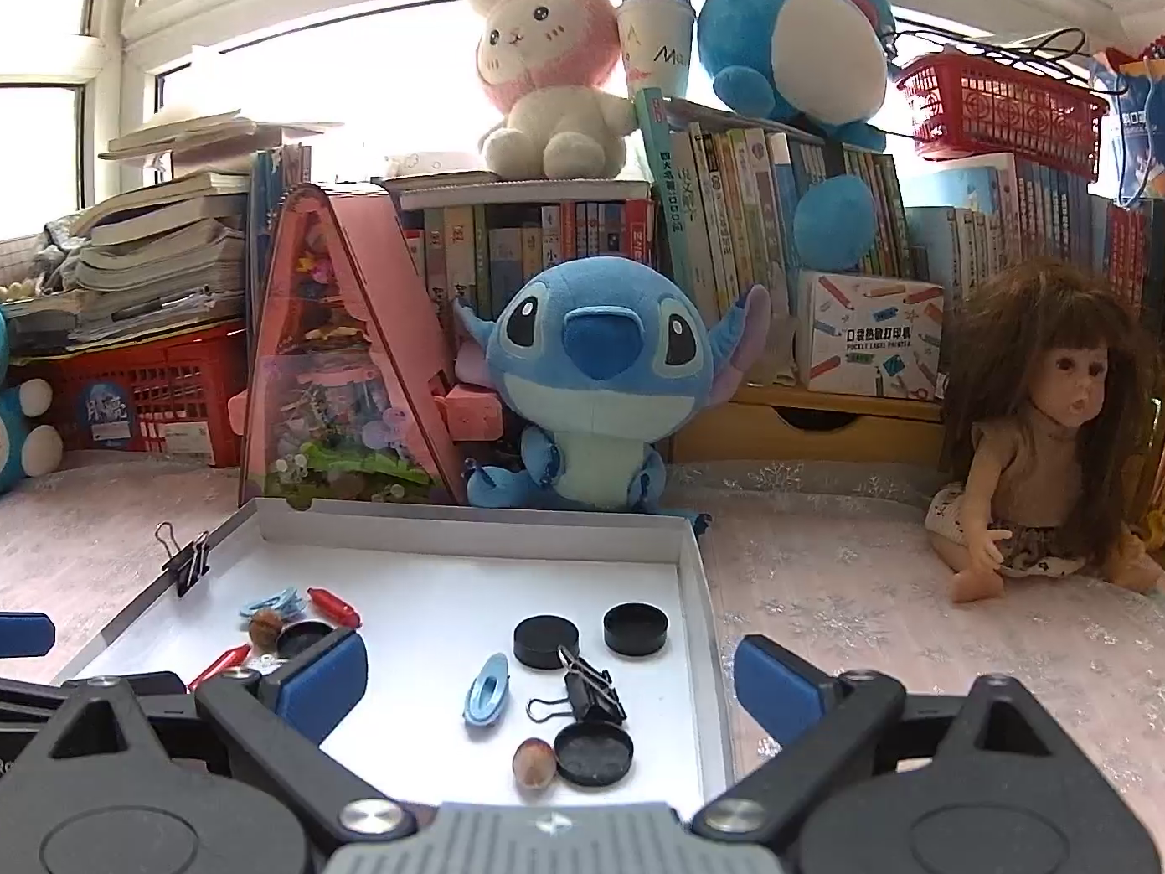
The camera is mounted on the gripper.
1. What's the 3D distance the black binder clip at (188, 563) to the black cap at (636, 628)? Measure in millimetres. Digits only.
265
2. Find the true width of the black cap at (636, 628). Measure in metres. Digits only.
0.033
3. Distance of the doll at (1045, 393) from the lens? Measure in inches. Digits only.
13.0
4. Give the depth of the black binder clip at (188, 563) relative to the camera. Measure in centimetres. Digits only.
32.8
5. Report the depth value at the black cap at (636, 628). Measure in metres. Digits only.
0.318
